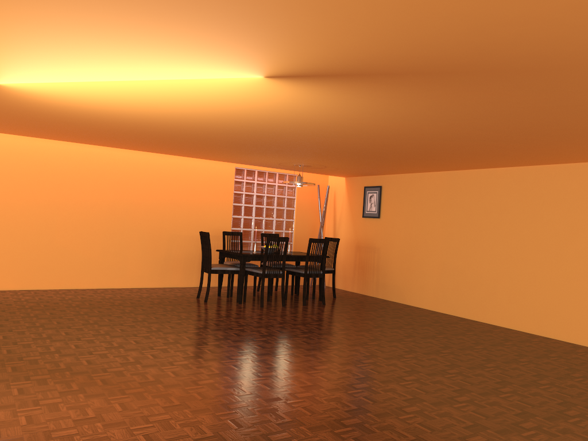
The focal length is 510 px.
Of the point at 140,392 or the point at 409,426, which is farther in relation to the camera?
the point at 140,392

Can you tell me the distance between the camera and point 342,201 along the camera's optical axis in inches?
310

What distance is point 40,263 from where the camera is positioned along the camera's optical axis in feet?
19.6

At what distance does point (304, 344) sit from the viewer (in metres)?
4.11

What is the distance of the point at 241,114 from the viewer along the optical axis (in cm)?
361

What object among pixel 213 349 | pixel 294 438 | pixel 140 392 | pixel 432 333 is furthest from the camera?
pixel 432 333

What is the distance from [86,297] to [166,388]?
323 centimetres

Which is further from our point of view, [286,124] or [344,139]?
[344,139]

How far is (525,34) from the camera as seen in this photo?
6.09ft

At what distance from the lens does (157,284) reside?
673cm

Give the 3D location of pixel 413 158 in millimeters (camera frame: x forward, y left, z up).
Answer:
(5253, -1235, 643)

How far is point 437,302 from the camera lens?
6.21m

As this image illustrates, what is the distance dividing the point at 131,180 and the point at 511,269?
4635 mm

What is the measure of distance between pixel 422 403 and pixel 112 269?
184 inches

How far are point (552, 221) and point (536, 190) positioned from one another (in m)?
0.36

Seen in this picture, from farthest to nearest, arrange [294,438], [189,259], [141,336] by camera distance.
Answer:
1. [189,259]
2. [141,336]
3. [294,438]

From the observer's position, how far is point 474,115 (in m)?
3.18

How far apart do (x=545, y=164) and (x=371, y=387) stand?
129 inches

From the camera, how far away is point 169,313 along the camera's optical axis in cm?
504

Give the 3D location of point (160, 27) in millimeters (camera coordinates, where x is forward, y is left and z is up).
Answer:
(2026, 531, 766)

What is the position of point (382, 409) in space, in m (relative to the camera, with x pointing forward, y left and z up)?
(2.75, -0.48, -1.02)

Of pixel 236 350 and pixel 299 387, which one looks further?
pixel 236 350

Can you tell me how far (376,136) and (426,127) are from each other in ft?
1.92
